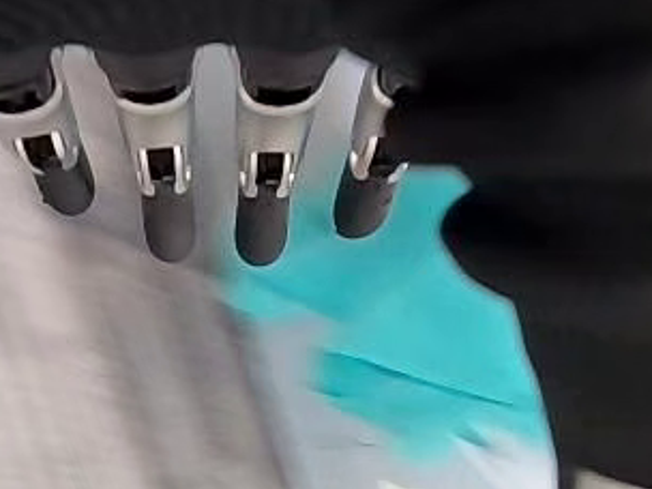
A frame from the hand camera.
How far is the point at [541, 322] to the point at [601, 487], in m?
I'd say 0.024 meters.
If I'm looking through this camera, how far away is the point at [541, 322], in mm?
75 millimeters or so.
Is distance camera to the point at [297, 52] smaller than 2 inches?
No
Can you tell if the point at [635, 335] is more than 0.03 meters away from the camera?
Yes
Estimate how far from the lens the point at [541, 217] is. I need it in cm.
The depth is 7.0 centimeters.
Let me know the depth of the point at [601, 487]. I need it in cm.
Roughly 8.2 centimeters.
